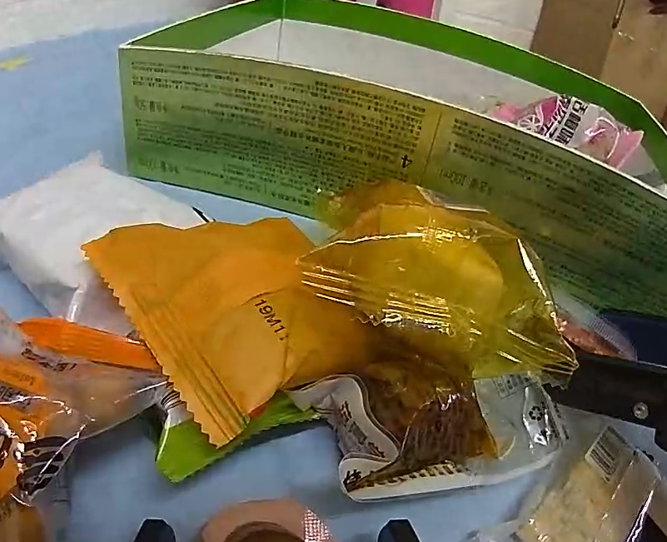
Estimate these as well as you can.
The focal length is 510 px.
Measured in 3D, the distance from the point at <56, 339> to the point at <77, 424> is 3 cm.
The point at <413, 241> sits 13 cm from the camera.
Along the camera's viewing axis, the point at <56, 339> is 12 cm out.
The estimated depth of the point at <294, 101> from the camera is 20 cm.
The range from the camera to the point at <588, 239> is 19 cm.
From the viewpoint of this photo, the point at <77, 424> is 9 cm away.
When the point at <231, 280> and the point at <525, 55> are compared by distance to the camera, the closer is the point at <231, 280>.
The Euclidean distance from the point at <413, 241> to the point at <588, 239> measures 11 cm.
